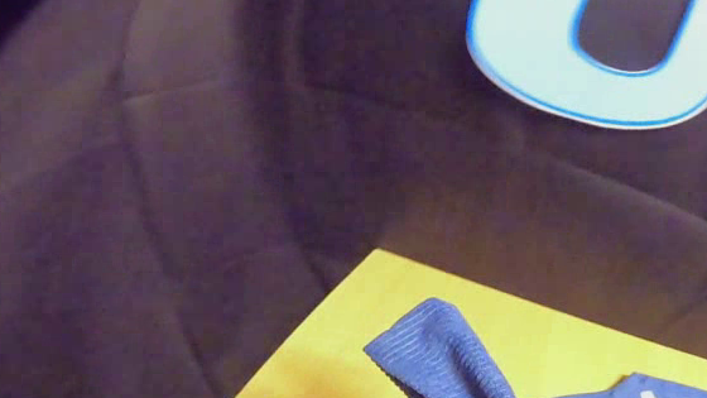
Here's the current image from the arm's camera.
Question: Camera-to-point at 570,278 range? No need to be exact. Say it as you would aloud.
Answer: forty-five centimetres

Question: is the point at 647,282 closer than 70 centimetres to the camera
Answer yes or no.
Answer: yes

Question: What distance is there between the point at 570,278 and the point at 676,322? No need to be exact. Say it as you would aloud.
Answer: nineteen centimetres

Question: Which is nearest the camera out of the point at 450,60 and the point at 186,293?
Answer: the point at 450,60

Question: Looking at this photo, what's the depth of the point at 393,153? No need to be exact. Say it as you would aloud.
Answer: forty-seven centimetres

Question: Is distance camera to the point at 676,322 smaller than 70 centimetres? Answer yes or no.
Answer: yes

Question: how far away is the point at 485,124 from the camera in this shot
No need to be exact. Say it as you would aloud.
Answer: forty-one centimetres

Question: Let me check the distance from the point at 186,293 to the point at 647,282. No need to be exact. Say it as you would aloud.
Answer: sixty-eight centimetres

